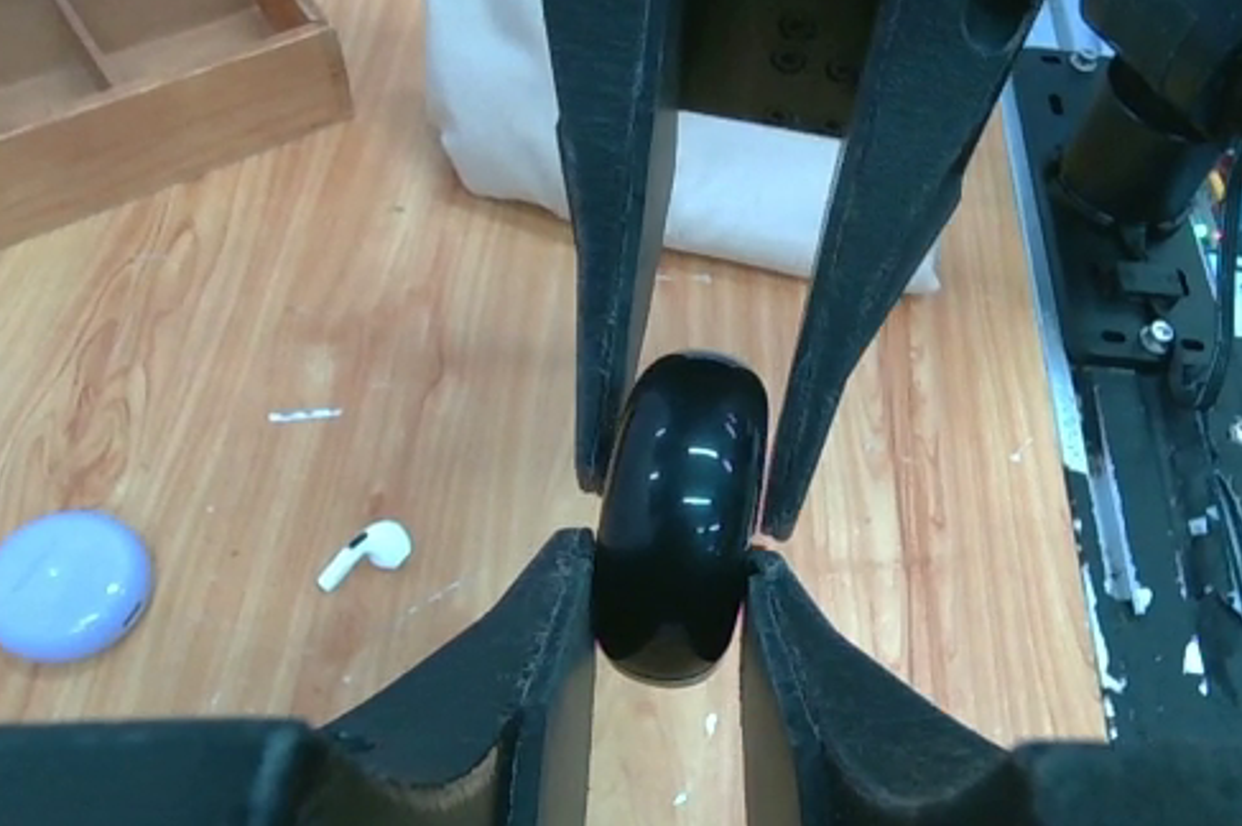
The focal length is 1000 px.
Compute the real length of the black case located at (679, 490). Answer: About 4.6 cm, I think.
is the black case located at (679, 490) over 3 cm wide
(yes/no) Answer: No
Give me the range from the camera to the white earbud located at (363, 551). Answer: I'd estimate 33.7 cm.
